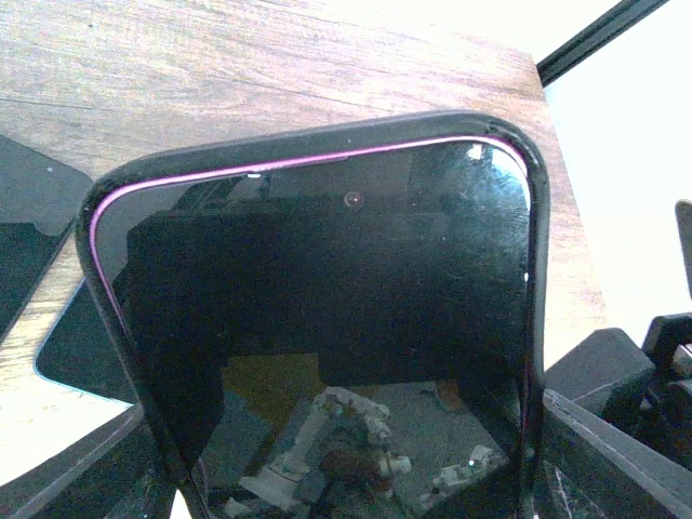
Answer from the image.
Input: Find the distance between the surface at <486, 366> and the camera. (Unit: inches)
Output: Roughly 3.1in
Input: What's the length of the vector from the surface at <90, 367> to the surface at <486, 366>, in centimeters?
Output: Roughly 25.8cm
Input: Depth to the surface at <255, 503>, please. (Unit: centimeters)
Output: Roughly 8.8cm
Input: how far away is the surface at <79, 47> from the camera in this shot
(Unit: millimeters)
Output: Roughly 312mm
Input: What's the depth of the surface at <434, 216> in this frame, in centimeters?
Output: Roughly 6.8cm
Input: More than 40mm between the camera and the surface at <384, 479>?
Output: Yep
